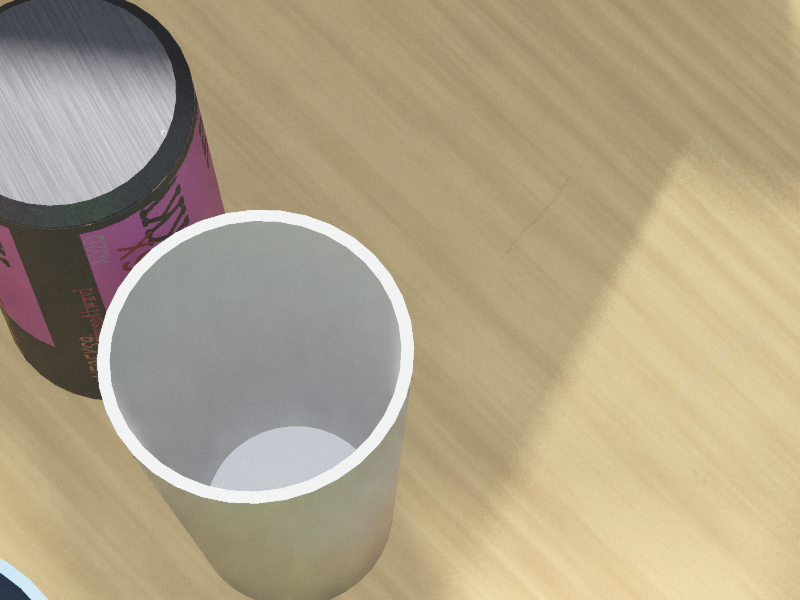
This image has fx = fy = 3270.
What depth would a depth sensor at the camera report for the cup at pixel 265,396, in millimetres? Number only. 878
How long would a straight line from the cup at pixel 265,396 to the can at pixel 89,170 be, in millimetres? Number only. 107
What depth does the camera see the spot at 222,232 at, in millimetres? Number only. 802
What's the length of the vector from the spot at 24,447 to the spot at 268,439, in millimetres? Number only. 68
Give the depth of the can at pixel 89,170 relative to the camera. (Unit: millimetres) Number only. 797
